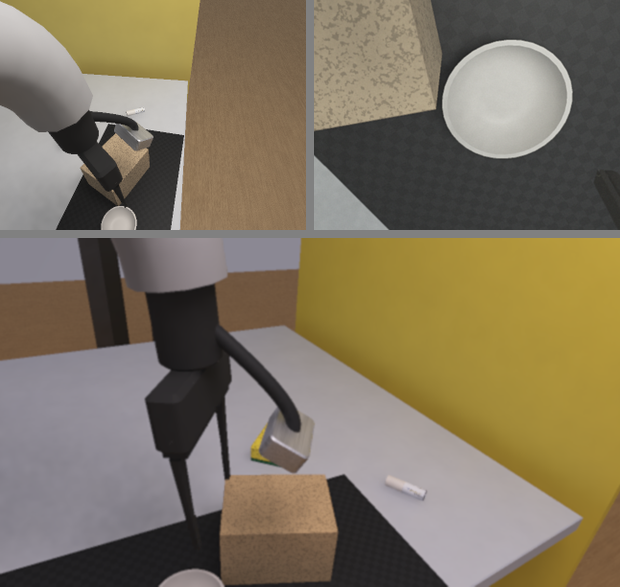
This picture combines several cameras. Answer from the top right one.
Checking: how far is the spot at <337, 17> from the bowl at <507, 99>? 13.4 centimeters
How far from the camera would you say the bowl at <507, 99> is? 23.5 centimeters
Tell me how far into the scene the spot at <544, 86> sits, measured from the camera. 22.8 centimeters
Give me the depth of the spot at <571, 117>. 24.8 centimeters
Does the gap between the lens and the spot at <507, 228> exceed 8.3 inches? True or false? true
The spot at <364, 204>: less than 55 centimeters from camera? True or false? true
